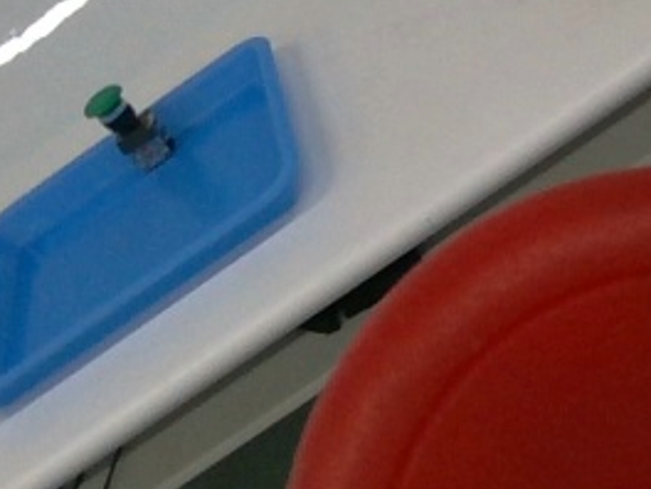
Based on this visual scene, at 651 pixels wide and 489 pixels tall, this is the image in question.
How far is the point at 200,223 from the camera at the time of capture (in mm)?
815

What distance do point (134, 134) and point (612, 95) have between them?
436mm

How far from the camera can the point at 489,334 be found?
0.08 metres

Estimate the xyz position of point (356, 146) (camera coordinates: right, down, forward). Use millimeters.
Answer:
(25, -73, 746)

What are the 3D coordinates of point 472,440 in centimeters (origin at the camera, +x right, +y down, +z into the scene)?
(1.2, 1.6, 8.1)

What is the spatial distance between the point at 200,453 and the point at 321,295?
295mm

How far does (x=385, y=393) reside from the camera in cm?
8.4

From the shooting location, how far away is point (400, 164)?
699 millimetres

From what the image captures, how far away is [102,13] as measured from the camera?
1084mm

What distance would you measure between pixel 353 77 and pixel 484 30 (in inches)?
4.81

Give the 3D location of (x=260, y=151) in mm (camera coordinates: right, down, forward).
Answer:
(-50, -76, 828)

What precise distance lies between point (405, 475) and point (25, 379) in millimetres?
728

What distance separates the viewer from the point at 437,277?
87 mm

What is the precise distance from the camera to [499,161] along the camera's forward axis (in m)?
0.64

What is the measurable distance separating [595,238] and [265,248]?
0.66 m

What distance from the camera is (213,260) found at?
2.434 feet

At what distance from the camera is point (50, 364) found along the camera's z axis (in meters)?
0.77
